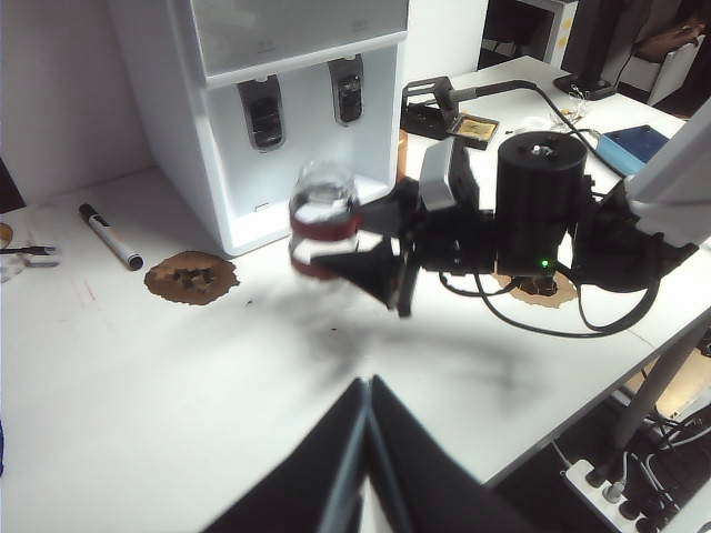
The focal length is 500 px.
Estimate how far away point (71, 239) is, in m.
0.633
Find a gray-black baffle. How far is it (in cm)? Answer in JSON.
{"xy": [348, 93], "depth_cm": 54.6}
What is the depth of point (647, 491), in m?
1.098
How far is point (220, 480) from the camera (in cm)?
41.4
